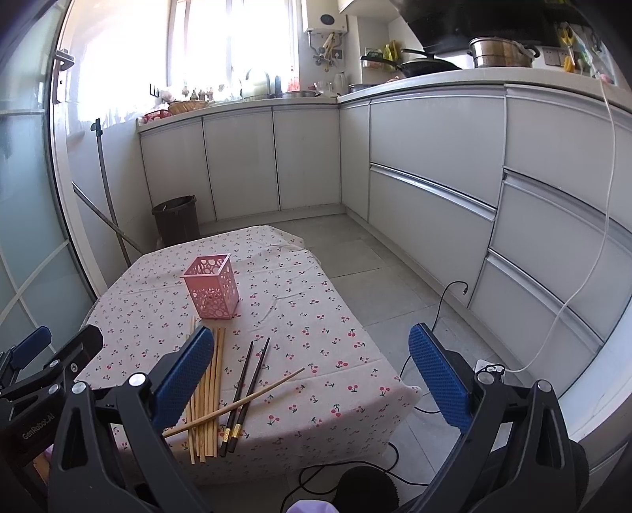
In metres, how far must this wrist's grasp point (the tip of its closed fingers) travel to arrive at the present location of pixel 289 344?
0.267

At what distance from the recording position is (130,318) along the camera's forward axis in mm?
420

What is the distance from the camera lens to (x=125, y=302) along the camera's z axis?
1.535ft

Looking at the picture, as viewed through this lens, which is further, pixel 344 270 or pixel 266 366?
pixel 344 270

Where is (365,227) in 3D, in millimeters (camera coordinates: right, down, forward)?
(312, -197, 1395)

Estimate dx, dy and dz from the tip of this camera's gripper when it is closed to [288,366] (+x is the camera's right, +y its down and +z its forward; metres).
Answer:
(-0.035, 0.120, 0.206)

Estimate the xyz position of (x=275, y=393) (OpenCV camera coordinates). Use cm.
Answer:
(-5.0, 18.0, 29.4)

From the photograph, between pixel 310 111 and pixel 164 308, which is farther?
pixel 310 111

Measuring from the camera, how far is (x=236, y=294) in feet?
1.521

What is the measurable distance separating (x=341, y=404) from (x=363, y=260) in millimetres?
867

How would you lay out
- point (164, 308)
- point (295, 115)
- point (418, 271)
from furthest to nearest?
point (295, 115), point (418, 271), point (164, 308)

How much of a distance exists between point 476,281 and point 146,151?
5.483 ft

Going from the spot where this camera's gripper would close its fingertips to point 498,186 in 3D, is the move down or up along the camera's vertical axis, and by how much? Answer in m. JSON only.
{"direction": "up", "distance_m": 0.224}

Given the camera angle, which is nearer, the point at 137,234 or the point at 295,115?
the point at 137,234

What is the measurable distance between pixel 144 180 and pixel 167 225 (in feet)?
1.283

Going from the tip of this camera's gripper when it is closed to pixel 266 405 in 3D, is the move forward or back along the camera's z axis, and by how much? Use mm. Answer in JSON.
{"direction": "forward", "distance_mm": 150}

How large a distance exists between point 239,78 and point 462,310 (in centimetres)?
207.4

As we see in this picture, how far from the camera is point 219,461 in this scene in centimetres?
21.8

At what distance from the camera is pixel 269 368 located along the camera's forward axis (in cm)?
33.3

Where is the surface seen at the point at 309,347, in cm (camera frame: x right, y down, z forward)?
(-0.3, 13.6, 36.7)

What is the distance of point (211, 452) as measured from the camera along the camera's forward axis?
0.207 metres

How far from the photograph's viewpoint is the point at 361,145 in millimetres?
1129

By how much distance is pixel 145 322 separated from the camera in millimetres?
414

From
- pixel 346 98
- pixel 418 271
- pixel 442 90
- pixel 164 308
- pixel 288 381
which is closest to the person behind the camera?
pixel 288 381

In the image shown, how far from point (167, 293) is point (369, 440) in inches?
20.90

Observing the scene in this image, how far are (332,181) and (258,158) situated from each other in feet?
1.598

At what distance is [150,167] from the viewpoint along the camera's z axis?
1.121m
